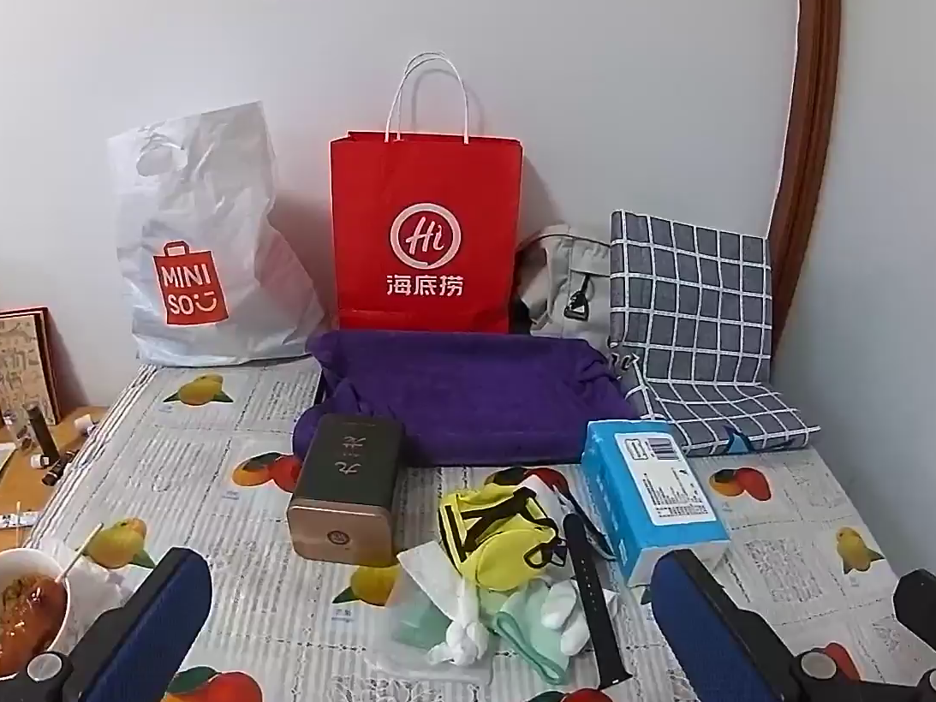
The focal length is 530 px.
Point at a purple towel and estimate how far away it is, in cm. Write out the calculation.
Location: (467, 397)
Edge pixels: (323, 395), (628, 405)
Apparent size = √((628 − 323)² + (405 − 395)²) = 305 px
True size ≈ 34.2 cm
Depth = focal length × true size ÷ apparent size = 530 × 34.2 ÷ 305 = 59.4 cm
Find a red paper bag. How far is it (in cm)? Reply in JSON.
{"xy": [424, 208], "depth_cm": 59.7}
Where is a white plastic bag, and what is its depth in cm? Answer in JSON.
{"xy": [219, 288], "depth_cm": 55.0}
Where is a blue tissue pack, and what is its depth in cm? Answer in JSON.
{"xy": [652, 505], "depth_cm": 40.0}
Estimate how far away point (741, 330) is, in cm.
63.1
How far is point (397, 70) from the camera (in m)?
0.601
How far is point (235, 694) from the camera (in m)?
0.306
